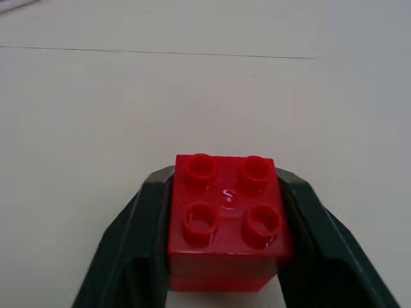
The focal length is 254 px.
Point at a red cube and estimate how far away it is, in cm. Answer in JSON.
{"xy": [226, 221], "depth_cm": 6.7}
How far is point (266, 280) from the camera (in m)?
0.076
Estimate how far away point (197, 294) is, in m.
0.084
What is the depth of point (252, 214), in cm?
6.6
